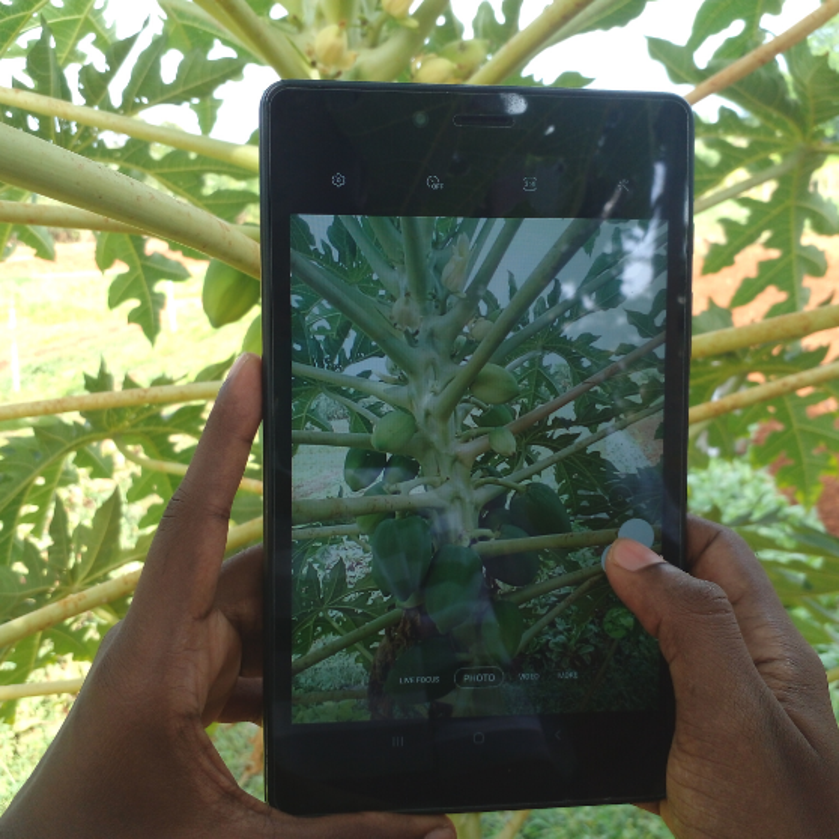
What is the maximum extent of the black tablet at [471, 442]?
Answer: 21.0 centimeters.
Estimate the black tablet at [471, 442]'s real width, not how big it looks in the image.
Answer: 12.1 centimeters.
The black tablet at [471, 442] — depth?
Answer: 39.6 centimeters.
